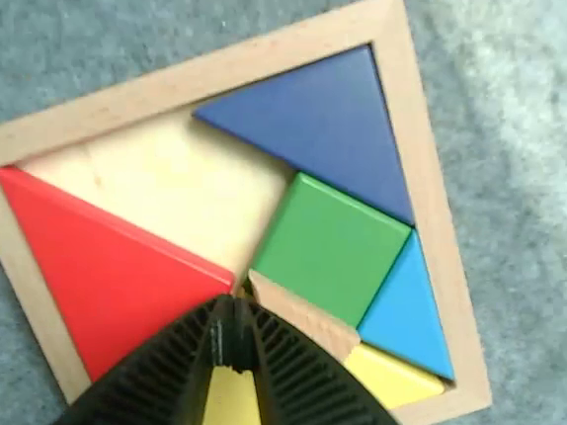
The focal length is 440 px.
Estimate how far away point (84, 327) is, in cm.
12.5
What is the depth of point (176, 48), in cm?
11.8
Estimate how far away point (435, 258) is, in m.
0.125
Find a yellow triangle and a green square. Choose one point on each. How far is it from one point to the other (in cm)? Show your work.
Yellow triangle: pixel (398, 383), depth ~ 13.1 cm
Green square: pixel (330, 248), depth ~ 12.2 cm
Gap across the image ~ 4.6 cm
Depth gap = 13.1 - 12.2 = 0.9 cm
Distance = sqrt(gap across the image**2 + depth gap**2) = sqrt(4.6**2 + 0.9**2) = 4.7 cm
